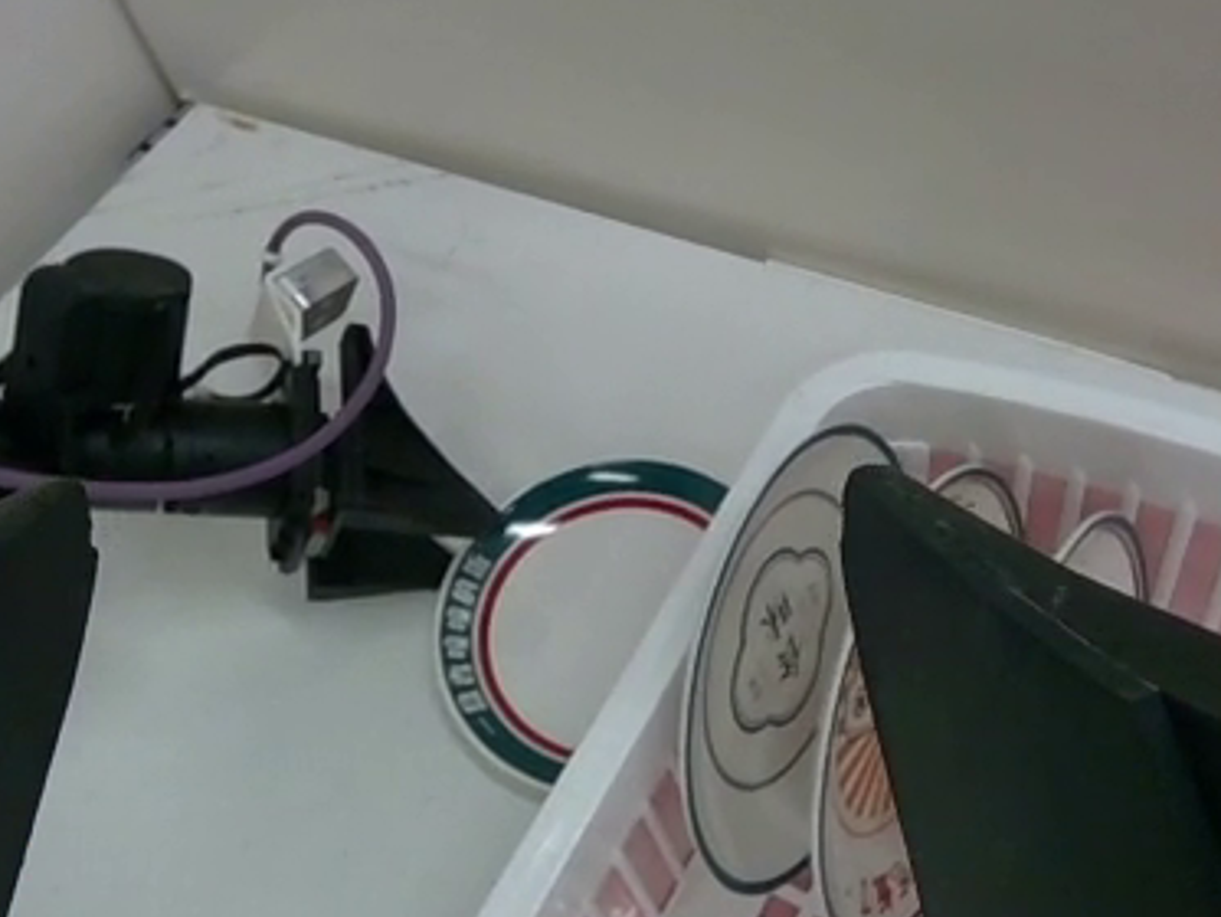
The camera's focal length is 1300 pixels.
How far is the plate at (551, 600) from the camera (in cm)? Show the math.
True span ≈ 16.3 cm
Edge pixels: (469, 734), (628, 463)
Span in pixels = sqrt((628 - 469)^2 + (734 - 463)^2) = 314 px
Depth = focal length * true span / span in pixels = 1300 * 16.3 / 314 = 67.5 cm
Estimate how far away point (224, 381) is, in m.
0.798
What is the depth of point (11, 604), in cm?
12.5
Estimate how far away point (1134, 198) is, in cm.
59.8
